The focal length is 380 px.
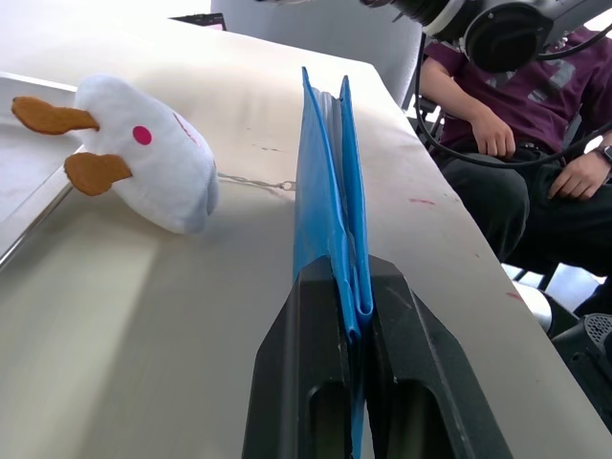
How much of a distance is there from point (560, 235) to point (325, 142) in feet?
3.17

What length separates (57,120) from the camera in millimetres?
156

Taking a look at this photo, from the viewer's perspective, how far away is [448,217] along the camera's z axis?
0.913ft

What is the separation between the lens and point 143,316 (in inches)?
6.12

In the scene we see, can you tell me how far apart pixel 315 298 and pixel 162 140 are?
0.14 meters

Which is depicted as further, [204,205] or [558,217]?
[558,217]

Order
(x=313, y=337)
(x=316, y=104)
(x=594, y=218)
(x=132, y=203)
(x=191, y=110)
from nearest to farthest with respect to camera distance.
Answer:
(x=313, y=337) < (x=316, y=104) < (x=132, y=203) < (x=191, y=110) < (x=594, y=218)

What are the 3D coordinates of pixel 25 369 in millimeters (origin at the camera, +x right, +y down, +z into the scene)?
(-97, 49, 127)

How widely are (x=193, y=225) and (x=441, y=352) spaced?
15.3cm

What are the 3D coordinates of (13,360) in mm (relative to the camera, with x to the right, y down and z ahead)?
(-102, 46, 129)

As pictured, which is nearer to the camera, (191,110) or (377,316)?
(377,316)

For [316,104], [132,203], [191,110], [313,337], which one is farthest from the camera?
[191,110]

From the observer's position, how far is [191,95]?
0.36m

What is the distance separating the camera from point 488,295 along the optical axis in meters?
0.22

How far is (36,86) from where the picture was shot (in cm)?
23.9

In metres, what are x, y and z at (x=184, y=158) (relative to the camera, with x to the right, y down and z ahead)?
(-0.059, -0.033, 0.180)

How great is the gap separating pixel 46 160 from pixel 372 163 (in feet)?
0.79

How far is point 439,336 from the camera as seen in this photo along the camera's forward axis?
65 mm

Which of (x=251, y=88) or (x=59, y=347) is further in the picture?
(x=251, y=88)

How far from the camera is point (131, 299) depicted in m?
0.16

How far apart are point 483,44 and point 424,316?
0.28 metres

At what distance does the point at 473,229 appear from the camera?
0.27m

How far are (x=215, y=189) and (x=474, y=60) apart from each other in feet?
0.74
